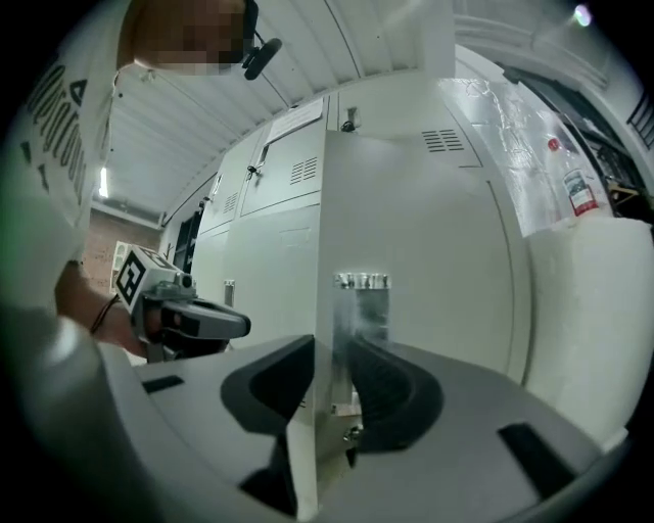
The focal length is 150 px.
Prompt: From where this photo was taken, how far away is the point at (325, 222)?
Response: about 24.8 cm

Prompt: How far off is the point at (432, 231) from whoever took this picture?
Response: about 17.9 cm

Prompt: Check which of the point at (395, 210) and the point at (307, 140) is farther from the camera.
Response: the point at (307, 140)

